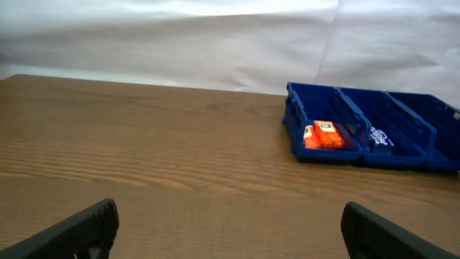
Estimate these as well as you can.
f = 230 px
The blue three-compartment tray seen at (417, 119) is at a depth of 38 cm.
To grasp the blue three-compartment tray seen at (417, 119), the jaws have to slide right.
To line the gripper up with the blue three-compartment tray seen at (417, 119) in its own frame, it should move 30 cm to the right and 8 cm down.
